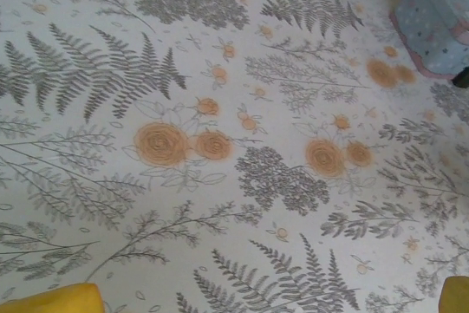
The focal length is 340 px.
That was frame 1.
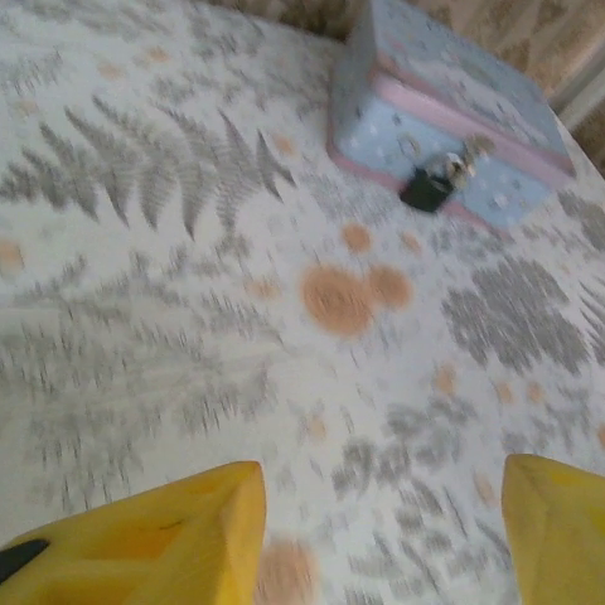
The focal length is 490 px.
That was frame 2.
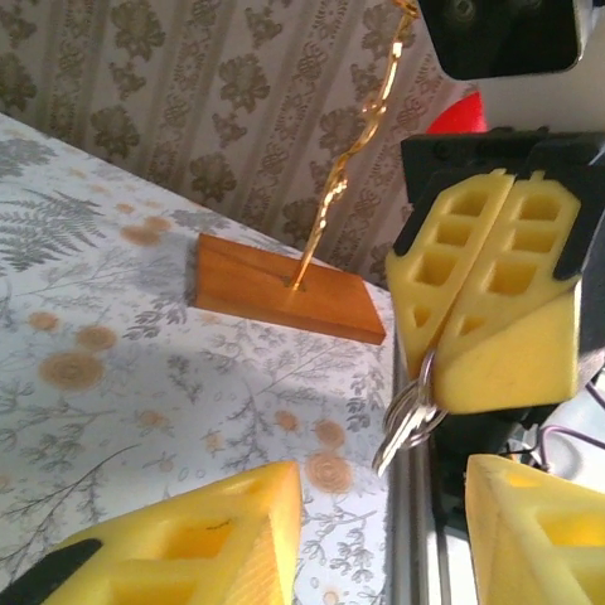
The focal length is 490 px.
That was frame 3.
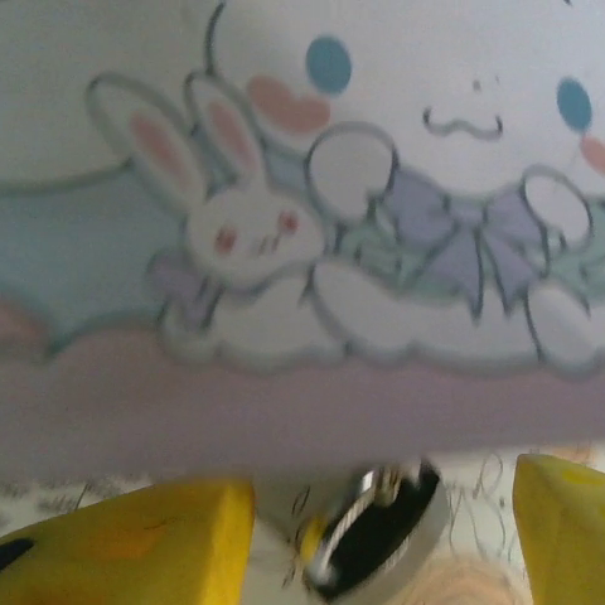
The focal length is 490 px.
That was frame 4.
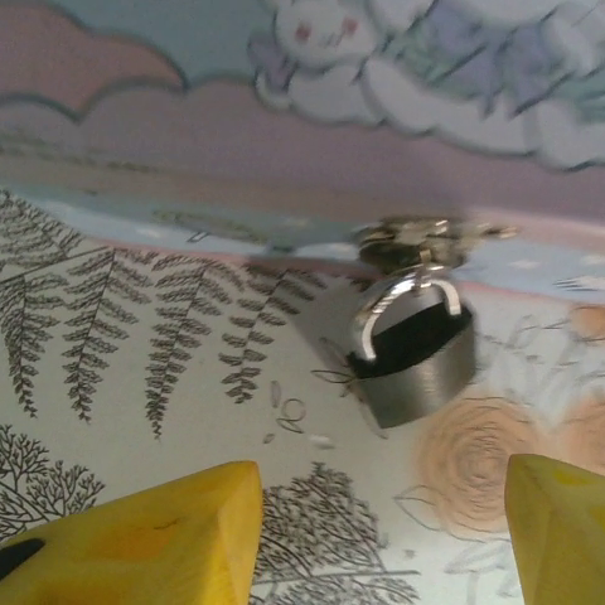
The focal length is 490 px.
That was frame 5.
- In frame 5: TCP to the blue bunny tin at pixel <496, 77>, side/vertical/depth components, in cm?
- 1.6 cm right, 7.0 cm up, 0.9 cm forward
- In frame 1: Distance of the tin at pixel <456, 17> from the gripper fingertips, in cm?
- 43.9 cm
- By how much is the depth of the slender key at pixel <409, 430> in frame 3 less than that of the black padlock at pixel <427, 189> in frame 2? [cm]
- 23.7 cm
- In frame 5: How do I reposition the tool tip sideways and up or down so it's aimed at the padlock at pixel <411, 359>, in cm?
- 0.6 cm right, 1.2 cm up
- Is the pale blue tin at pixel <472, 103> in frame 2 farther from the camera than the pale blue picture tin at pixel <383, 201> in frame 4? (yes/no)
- yes
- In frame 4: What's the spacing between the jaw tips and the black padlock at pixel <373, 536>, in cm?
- 1.0 cm
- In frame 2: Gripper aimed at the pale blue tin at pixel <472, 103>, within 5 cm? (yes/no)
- no
